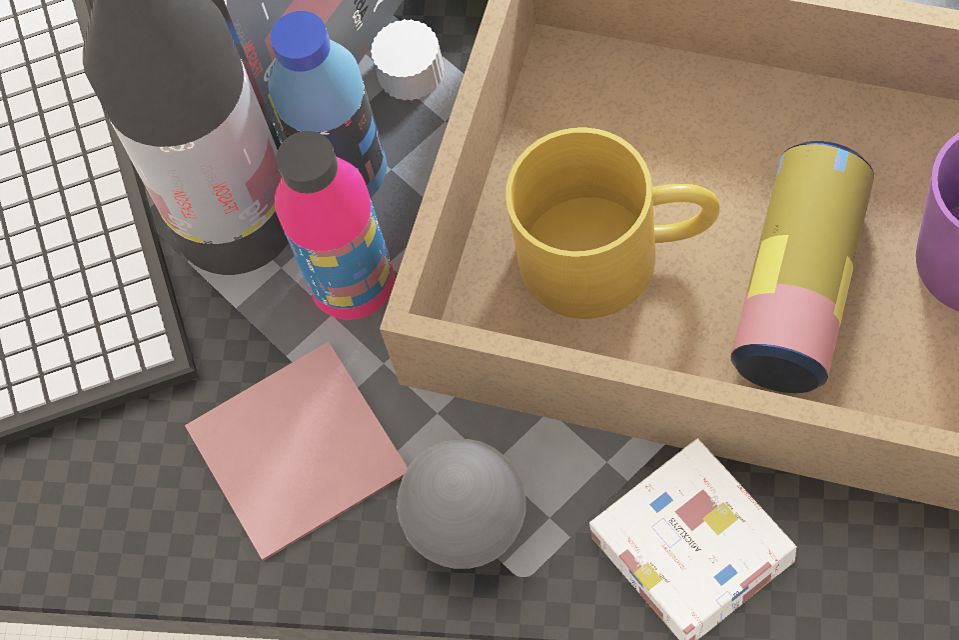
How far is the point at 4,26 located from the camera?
4.000ft

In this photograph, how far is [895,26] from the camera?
1091mm

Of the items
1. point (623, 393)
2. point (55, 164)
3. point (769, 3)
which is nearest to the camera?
point (623, 393)

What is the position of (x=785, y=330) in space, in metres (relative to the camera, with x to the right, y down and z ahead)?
(0.162, 0.006, 1.033)

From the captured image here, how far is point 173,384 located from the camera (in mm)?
1116

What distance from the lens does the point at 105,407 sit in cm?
111.4

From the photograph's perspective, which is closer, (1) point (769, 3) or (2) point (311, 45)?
(2) point (311, 45)

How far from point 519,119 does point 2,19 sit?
0.335m

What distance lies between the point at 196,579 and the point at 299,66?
28.4cm

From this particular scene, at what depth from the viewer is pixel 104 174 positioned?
1168mm

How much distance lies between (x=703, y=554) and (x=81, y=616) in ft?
1.123

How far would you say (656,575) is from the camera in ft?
3.327

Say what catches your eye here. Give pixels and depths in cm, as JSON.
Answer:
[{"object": "cap", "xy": [408, 59], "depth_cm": 116.5}, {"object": "can", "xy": [803, 267], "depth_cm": 104.7}]

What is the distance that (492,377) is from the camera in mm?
1055

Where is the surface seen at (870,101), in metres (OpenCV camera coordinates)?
(0.229, -0.128, 1.146)

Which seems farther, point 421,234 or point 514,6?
point 514,6

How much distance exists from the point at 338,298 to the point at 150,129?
16.1 centimetres

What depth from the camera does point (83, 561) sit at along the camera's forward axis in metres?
1.081
